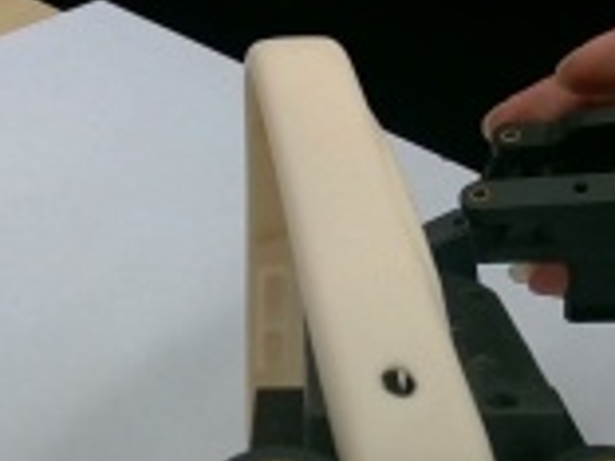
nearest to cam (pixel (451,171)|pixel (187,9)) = pixel (451,171)
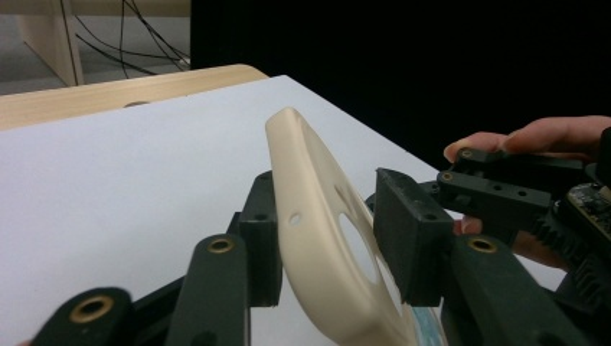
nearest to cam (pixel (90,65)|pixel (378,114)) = pixel (378,114)
